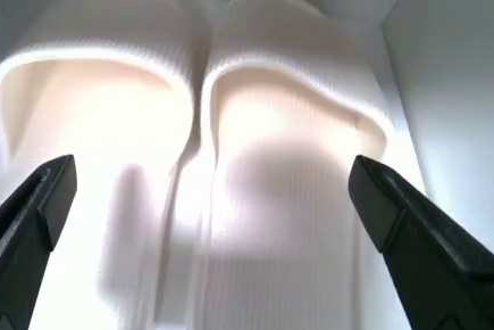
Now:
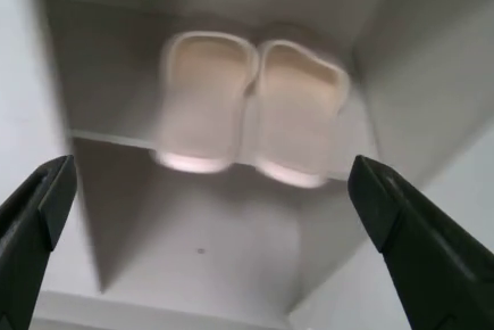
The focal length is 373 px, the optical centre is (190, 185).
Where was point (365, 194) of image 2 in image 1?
on the gripper
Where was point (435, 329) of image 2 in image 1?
on the gripper
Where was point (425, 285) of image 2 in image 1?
on the gripper
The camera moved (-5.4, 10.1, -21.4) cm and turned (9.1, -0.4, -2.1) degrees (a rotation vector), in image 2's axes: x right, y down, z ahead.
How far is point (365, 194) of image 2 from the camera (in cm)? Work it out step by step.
In image 1: it moves with the camera, so can't triangulate
Depth by eye: about 12.2 cm
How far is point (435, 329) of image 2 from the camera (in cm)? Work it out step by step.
In image 1: it moves with the camera, so can't triangulate
Depth by eye: about 8.7 cm
